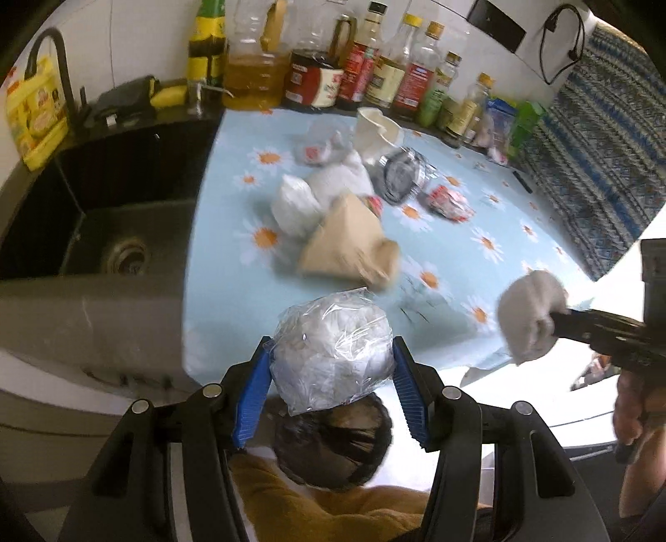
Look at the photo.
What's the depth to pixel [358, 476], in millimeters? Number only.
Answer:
427
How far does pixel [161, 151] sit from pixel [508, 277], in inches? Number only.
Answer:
24.1
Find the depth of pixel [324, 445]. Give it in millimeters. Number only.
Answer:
545
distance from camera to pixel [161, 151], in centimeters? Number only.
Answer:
34.9
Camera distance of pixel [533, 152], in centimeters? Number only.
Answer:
57.7
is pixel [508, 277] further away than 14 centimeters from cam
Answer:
yes
